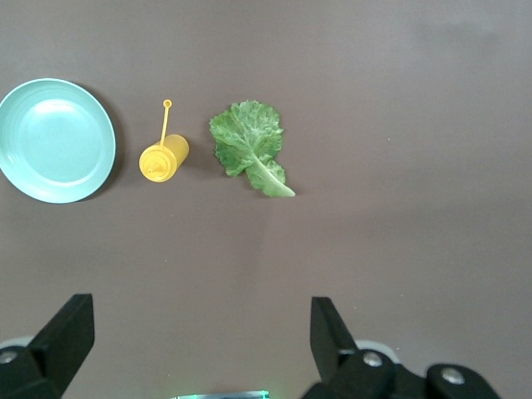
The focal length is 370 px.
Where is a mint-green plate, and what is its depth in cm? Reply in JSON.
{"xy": [53, 141], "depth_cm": 60.6}
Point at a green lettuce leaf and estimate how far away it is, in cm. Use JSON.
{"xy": [245, 132], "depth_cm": 58.9}
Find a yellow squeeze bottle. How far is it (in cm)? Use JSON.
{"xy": [162, 158], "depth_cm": 46.2}
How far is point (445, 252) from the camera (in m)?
0.643
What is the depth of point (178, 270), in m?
0.654
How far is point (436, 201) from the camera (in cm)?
62.6
